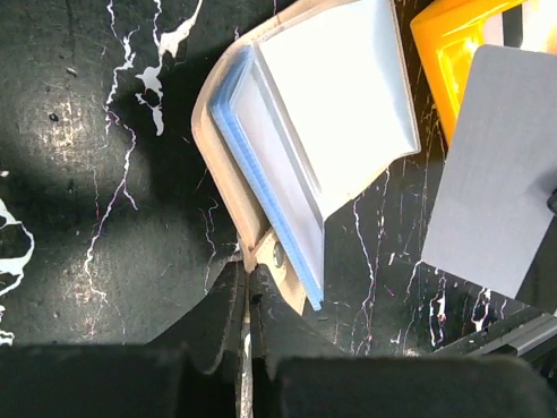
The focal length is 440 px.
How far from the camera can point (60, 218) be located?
0.161 meters

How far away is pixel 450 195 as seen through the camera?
0.158 m

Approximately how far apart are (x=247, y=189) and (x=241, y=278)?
34mm

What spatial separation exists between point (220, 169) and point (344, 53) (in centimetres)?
9.9

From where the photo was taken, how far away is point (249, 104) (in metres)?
0.157

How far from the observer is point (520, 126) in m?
0.134

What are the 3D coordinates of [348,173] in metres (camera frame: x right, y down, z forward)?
(0.036, -0.018, 0.232)

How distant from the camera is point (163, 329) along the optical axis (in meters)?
0.198

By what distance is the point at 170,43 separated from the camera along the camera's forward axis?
172 millimetres

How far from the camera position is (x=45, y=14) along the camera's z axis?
14.4 cm

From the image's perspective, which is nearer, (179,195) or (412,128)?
(179,195)

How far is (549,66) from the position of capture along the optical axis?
12.4 centimetres

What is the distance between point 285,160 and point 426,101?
132 mm

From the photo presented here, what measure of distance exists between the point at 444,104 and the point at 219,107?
151 millimetres

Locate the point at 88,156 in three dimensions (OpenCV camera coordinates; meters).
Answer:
(-0.072, -0.020, 0.163)

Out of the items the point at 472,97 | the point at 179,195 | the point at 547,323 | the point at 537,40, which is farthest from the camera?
the point at 547,323

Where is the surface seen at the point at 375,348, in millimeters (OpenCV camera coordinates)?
(65, 94, 300)

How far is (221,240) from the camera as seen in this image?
8.13 inches

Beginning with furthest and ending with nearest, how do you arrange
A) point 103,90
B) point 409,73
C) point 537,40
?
1. point 537,40
2. point 409,73
3. point 103,90

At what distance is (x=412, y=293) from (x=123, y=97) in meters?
0.233

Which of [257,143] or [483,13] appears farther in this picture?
[483,13]

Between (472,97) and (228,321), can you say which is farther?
(472,97)

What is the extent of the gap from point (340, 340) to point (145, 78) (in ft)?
0.630
